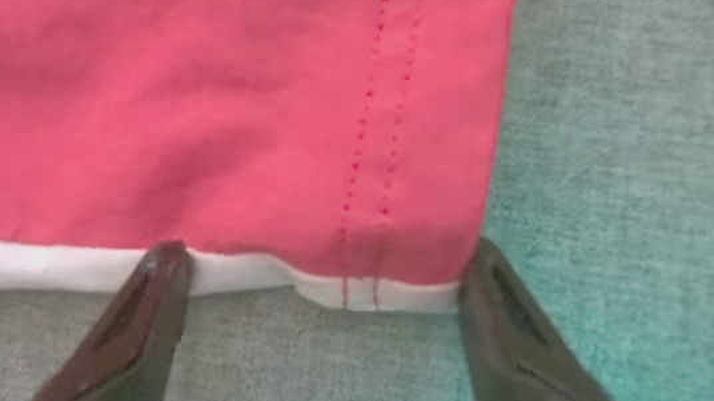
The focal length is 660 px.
What's the camera depth reading for pixel (13, 29)? Use a full sentence.
Answer:
The estimated depth of pixel (13, 29) from the camera is 103 millimeters.
What's the camera depth reading for pixel (456, 95)? Use a full sentence.
Answer:
The estimated depth of pixel (456, 95) from the camera is 97 millimeters.
What's the camera depth reading for pixel (288, 248)? Use a full sentence.
Answer:
The estimated depth of pixel (288, 248) from the camera is 98 millimeters.
What's the camera depth reading for pixel (390, 208)? Use a full sentence.
Answer:
The estimated depth of pixel (390, 208) from the camera is 95 millimeters.
What's the camera depth reading for pixel (617, 148)? Use a full sentence.
Answer:
The estimated depth of pixel (617, 148) from the camera is 107 millimeters.
What's the camera depth reading for pixel (654, 201)? Use a full sentence.
Answer:
The estimated depth of pixel (654, 201) from the camera is 105 millimeters.
what depth is pixel (444, 236) at
Use a full sentence.
Answer:
The distance from the camera to pixel (444, 236) is 96 millimeters.
Estimate the true distance between pixel (654, 201) and pixel (456, 95). Use a full sentence.
Answer:
Taking depth into account, pixel (654, 201) and pixel (456, 95) are 36 millimeters apart.
